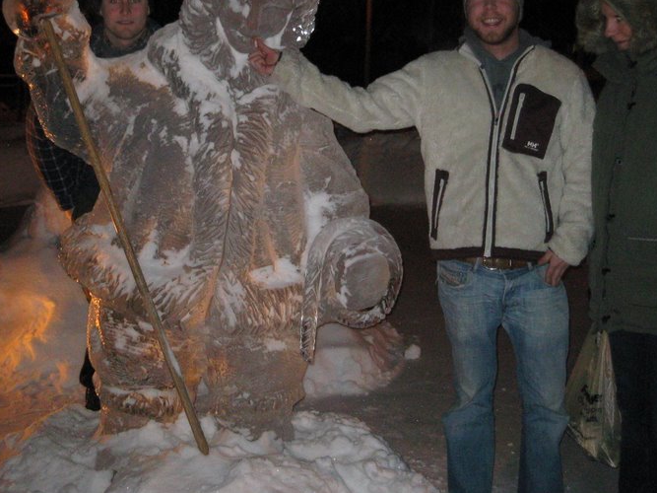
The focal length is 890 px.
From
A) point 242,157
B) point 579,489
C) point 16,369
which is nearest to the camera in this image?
point 242,157

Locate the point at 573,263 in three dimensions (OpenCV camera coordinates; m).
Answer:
(0.78, 0.05, 2.87)

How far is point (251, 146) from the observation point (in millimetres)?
2734

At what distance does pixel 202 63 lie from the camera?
273 centimetres

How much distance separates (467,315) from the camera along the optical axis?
2.96 meters

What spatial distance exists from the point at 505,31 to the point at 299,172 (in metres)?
0.80

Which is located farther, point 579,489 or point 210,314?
point 579,489

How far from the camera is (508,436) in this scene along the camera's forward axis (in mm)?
4115

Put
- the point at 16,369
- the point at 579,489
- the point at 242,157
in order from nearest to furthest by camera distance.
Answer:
1. the point at 242,157
2. the point at 579,489
3. the point at 16,369

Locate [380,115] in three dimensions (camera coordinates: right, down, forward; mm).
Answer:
(171, -428, 2906)

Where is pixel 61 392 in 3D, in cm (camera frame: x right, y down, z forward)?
(-130, 71, 432)

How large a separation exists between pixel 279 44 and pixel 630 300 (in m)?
1.34

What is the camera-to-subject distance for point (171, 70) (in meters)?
2.73

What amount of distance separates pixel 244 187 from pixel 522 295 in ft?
3.20

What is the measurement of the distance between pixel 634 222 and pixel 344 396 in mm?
2086

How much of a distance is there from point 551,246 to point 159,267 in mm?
1250

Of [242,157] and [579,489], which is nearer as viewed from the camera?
[242,157]

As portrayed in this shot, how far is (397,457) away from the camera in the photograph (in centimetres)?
320

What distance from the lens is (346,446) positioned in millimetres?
3131

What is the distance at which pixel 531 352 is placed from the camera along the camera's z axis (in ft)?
9.75

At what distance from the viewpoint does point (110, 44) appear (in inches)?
134

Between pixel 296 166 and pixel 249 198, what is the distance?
0.20 meters
